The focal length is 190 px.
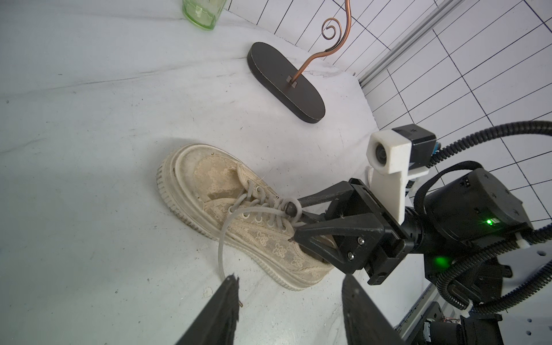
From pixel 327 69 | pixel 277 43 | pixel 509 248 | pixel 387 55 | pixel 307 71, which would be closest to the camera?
pixel 509 248

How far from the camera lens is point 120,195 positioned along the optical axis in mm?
203

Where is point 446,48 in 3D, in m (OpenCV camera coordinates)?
(0.527, -0.379, 0.626)

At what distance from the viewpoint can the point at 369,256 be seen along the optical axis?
0.19 m

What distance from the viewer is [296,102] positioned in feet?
1.43

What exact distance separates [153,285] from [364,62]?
883 millimetres

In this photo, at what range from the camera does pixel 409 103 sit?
0.71 m

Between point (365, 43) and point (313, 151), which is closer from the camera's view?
point (313, 151)

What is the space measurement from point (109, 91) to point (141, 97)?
3.2 centimetres

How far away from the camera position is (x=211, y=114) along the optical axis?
309 millimetres

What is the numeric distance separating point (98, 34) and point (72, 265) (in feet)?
0.87

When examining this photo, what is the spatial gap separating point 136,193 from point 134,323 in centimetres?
11.7

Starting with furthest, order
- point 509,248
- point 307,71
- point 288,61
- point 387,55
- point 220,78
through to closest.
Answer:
1. point 387,55
2. point 307,71
3. point 288,61
4. point 220,78
5. point 509,248

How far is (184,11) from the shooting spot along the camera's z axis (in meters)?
0.35

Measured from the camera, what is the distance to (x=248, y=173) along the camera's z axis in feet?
0.85

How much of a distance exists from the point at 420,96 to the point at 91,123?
86.1 cm

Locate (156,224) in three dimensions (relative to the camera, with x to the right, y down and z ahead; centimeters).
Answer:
(-14.1, 5.3, 21.3)

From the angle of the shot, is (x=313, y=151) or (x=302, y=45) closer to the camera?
(x=313, y=151)

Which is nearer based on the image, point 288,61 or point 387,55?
point 288,61

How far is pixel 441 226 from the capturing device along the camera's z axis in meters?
0.20

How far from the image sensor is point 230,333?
79 mm

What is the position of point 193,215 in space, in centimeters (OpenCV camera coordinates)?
(-10.0, 4.4, 21.4)

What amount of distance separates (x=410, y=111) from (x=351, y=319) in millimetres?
809
